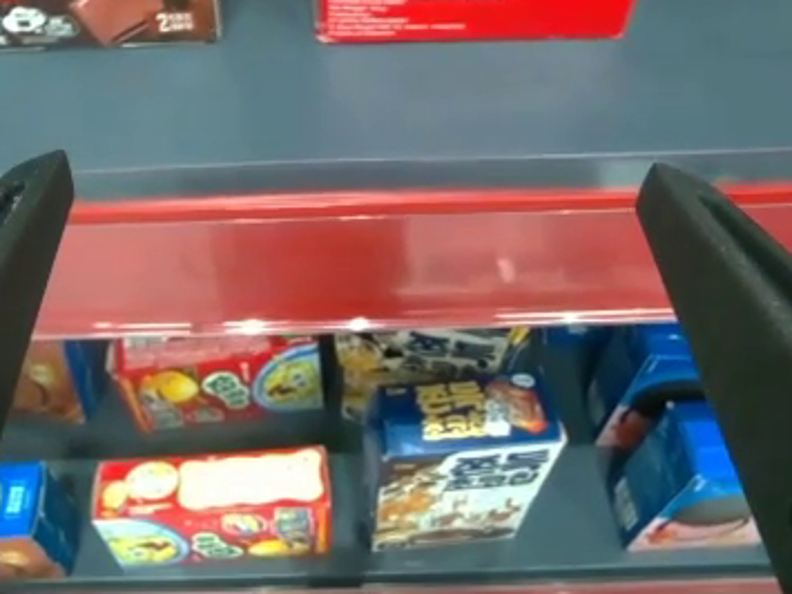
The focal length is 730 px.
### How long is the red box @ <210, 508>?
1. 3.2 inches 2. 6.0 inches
2

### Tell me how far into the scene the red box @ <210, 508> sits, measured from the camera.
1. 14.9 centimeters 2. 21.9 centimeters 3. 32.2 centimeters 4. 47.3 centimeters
4

